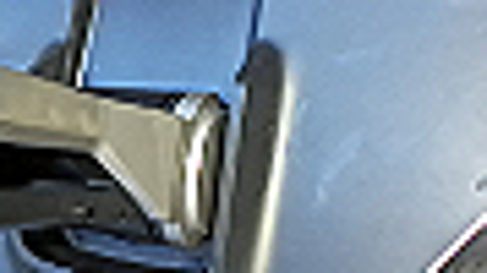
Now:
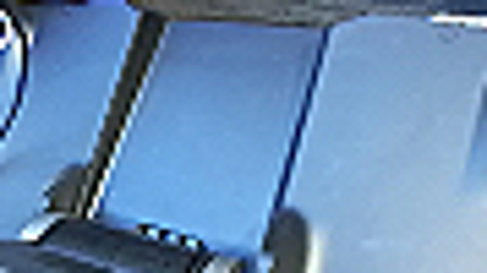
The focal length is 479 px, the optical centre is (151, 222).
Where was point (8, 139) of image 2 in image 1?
out of view
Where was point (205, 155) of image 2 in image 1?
[177, 13]
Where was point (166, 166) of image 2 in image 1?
[142, 31]
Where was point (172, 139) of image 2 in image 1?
[144, 3]
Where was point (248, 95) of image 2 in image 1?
out of view
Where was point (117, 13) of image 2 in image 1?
out of view
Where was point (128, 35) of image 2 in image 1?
out of view
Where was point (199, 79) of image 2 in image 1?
out of view
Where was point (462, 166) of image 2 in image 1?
out of view
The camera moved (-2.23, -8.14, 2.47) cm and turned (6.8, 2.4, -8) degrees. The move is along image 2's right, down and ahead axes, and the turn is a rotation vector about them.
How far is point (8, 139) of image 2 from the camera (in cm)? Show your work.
Match in image 1: out of view, so can't triangulate
Depth by eye ≈ 52.6 cm
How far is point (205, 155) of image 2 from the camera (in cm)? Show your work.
Match in image 1: (177, 13)
Lens distortion: small
Corrected for the turn = (177, 13) rotated by (-6.8, -2.4, 8) degrees = (180, 82)
Shift in y = 82 − 155 = -73 px
Pixels from centre = 82 − 222 = -140 px
Depth = (focal length × move down − pixels from centre × move ahead) / shift = (479 × (-8.14) − (-140) × 2.47) / (-73) = (-3899.06 − (-345.8)) / (-73) = -3553.26 / (-73) = 48.7 cm
